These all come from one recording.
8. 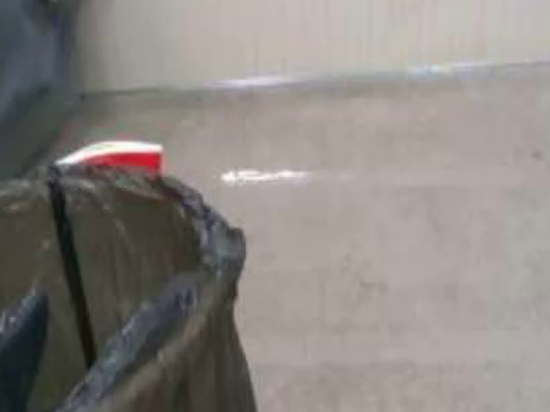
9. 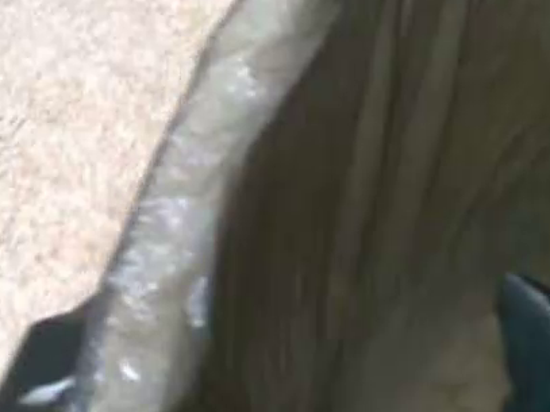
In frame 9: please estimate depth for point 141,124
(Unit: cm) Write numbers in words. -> thirty-six centimetres
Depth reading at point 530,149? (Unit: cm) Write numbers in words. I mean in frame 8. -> one hundred fourteen centimetres
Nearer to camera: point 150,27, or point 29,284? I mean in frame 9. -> point 29,284
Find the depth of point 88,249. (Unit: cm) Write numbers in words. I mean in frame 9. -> thirty-three centimetres
